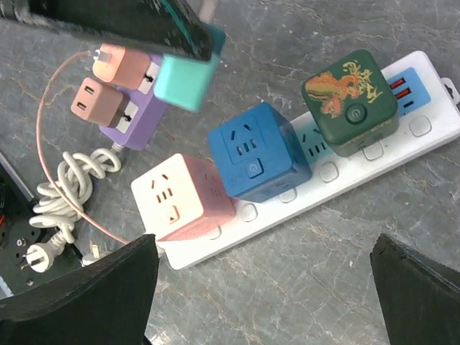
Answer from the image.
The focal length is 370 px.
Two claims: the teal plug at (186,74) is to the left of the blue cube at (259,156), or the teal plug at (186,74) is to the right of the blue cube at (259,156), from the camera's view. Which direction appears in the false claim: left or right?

Right

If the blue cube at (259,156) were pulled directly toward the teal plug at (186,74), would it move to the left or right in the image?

Left

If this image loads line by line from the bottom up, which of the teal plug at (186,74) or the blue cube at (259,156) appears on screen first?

The blue cube

